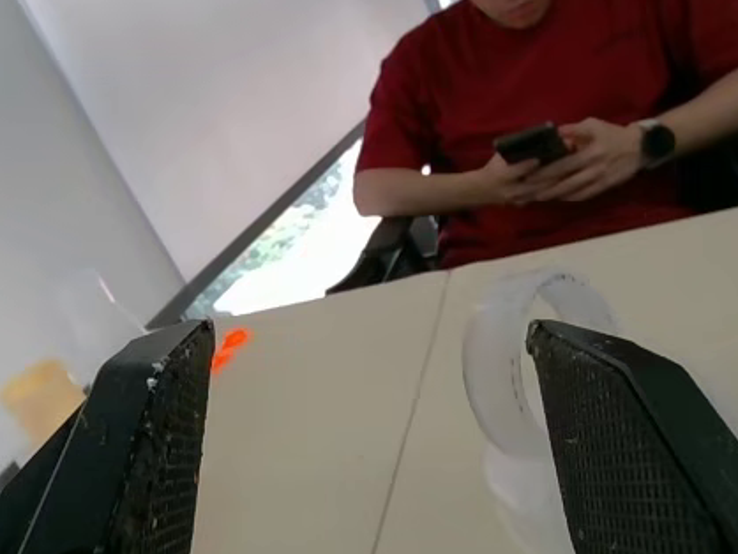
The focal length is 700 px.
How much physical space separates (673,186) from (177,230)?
72.4cm

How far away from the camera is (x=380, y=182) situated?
1.13m

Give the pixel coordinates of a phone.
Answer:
(530, 142)

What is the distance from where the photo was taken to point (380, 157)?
1141 mm

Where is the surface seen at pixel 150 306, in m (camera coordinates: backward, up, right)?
(-0.973, -0.042, -0.312)

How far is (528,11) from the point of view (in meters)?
1.04

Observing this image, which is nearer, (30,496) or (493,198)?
(30,496)

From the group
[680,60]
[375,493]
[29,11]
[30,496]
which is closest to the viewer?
[30,496]

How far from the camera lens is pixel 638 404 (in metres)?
0.07

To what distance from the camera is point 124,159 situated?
3.251 ft

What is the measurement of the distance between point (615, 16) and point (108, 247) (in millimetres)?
789

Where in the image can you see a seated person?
(572,110)

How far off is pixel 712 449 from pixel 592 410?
0.71 inches

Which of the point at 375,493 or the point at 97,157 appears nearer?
the point at 375,493

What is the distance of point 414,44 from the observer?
44.93 inches

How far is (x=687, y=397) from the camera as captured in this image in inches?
3.01

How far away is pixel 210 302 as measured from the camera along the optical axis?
3.626 feet

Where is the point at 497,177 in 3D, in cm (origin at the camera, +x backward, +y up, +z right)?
(-98.2, 13.7, 17.3)

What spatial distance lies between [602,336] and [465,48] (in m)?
1.08
